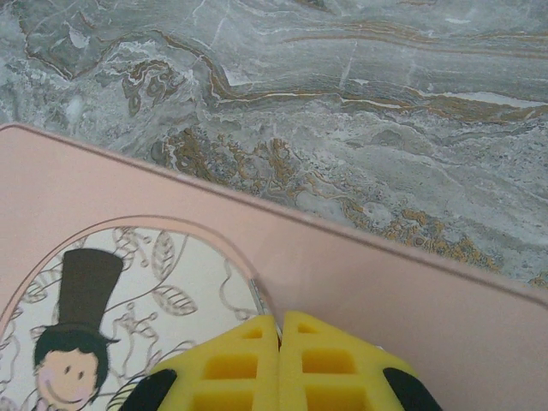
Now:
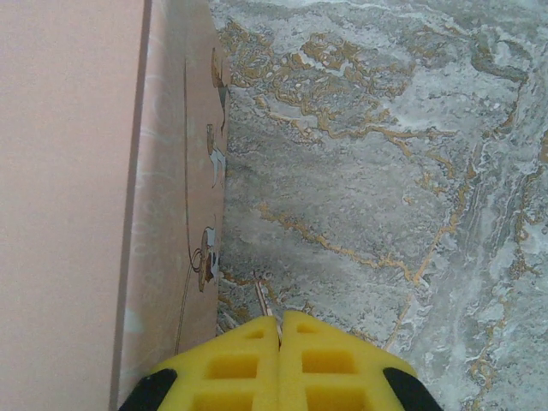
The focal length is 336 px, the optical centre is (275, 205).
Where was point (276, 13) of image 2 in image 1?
[509, 242]
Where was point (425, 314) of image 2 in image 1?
out of view
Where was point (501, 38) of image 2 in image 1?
out of view
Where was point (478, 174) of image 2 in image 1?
out of view
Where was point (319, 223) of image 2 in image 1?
out of view
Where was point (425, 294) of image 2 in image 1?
out of view
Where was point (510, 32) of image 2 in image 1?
out of view
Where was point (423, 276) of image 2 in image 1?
out of view
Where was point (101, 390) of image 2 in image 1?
out of view
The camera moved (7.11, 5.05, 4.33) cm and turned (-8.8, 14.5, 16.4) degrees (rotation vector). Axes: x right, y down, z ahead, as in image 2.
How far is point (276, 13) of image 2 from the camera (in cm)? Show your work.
Same point in image 1: (509, 242)
Lens distortion: small
Corrected for the turn = (509, 242) rotated by (8.8, -14.5, -16.4) degrees = (396, 141)
Parallax in y = 141 - 13 = 128 px
Pixels from centre = 141 - 205 = -64 px
Depth = (focal length · move down - pixels from centre · move ahead) / parallax = (336 · 5.05 - (-64) · 4.33) / 128 = (1696.8 - (-277.12)) / 128 = 1973.92 / 128 = 15.4 cm
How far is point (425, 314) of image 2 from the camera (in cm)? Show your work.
Same point in image 1: out of view, so can't triangulate
Depth ≈ 13.9 cm
